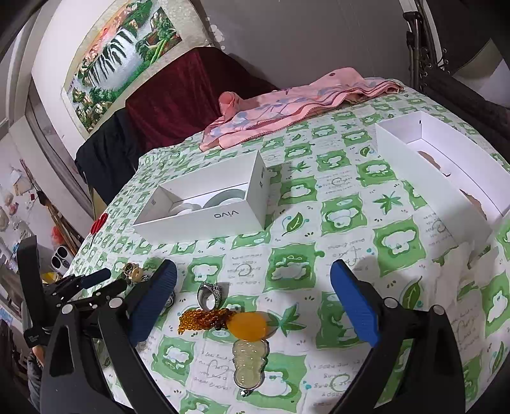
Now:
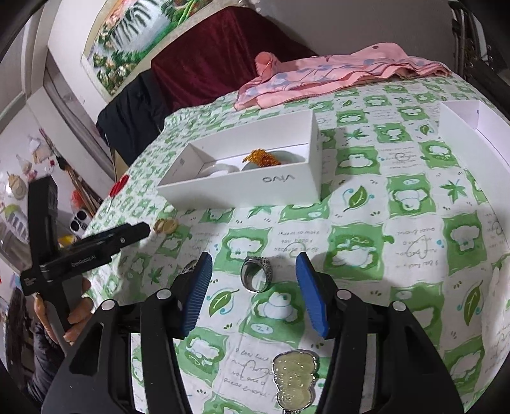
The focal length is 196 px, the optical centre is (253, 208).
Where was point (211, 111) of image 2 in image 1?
[180, 152]
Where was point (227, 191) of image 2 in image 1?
[189, 227]
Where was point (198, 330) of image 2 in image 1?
[171, 340]
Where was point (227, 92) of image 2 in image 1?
[195, 133]
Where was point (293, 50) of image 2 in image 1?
[255, 85]
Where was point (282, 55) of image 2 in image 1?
[245, 92]
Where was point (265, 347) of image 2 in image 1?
[224, 348]
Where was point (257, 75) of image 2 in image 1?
[221, 114]
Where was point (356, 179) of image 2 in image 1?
[295, 207]
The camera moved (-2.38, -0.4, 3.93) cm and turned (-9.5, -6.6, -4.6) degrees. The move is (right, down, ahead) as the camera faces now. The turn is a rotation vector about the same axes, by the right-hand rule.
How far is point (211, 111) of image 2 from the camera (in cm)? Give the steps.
Same point in image 1: (180, 152)
Lens distortion: too large to triangulate
Depth: about 49.3 cm
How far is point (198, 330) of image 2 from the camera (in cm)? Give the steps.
Same point in image 1: (171, 340)
Lens distortion: too large to triangulate
Depth: about 12.9 cm
